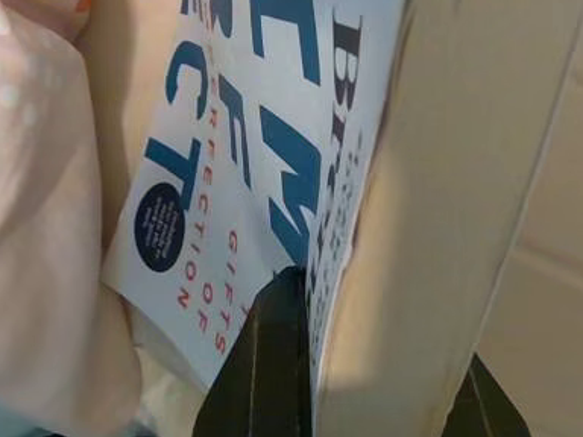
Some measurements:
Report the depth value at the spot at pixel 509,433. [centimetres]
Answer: Approximately 6.9 centimetres.
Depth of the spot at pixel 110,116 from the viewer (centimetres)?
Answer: 30.1 centimetres, roughly.
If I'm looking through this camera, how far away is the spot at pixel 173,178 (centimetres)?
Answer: About 21.2 centimetres.
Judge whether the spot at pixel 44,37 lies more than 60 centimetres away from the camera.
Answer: No
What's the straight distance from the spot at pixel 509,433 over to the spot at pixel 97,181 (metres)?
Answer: That's roughly 0.233 metres.
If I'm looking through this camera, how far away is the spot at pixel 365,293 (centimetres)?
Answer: 6.2 centimetres.
